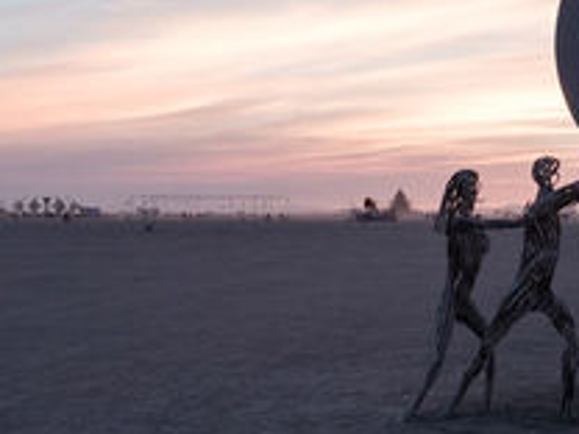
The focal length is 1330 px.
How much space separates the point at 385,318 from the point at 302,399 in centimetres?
811

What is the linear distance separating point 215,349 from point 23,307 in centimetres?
776

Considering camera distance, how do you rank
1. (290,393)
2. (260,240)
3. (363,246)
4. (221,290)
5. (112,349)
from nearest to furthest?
(290,393) < (112,349) < (221,290) < (363,246) < (260,240)

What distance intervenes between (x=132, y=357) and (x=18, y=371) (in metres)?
1.53

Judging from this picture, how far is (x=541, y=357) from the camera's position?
14392 mm

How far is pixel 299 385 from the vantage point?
41.1 ft

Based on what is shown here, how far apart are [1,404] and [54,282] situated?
60.9 ft

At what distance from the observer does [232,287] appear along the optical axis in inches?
1083

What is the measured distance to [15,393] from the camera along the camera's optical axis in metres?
12.2

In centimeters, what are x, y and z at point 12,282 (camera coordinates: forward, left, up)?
(2995, 618, -146)

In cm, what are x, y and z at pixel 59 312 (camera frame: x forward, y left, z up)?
(2127, 364, -152)

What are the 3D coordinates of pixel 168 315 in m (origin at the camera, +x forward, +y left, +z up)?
(20.54, 1.85, -1.52)

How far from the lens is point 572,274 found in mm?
32106

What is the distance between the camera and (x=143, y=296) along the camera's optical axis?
82.4 ft

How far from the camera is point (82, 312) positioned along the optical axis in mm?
21272

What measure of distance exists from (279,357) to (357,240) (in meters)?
51.2

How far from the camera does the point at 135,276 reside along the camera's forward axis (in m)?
32.2

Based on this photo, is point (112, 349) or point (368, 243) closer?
point (112, 349)

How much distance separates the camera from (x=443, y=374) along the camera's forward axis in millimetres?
13042

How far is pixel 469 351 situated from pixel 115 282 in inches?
628

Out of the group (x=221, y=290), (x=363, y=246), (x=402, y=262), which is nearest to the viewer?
(x=221, y=290)

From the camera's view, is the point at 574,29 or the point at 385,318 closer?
the point at 574,29
